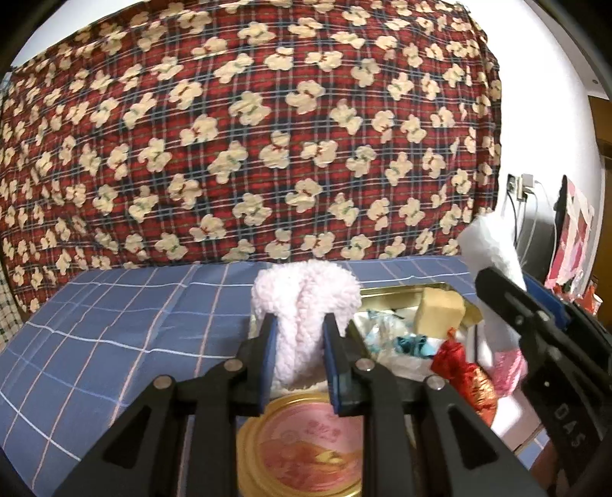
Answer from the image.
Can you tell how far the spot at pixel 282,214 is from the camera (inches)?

19 in

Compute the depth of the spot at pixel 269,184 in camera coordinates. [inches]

17 in

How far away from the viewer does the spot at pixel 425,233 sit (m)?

0.56 m

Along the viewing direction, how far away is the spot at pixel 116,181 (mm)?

365 mm

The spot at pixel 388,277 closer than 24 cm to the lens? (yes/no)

no

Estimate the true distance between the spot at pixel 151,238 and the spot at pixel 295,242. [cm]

33 cm

